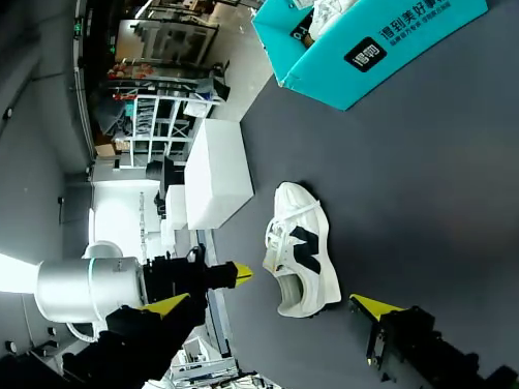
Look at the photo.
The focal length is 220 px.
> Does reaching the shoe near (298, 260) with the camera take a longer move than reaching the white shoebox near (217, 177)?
No.
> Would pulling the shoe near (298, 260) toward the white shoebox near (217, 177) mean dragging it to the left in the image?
Yes.
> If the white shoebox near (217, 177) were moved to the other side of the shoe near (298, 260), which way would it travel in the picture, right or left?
Right.
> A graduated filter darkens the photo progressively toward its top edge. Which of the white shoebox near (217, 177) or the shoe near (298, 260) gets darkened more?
The white shoebox.
